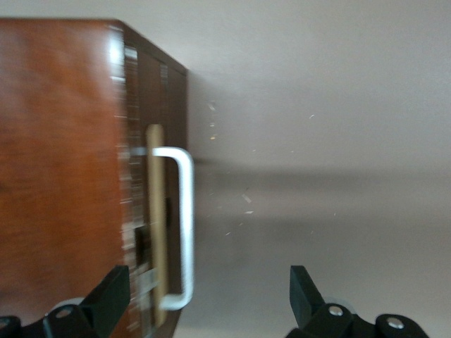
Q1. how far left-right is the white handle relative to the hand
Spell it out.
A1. three centimetres to the left

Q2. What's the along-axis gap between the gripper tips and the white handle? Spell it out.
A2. ten centimetres

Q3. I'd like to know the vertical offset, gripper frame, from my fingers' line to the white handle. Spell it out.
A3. seven centimetres down

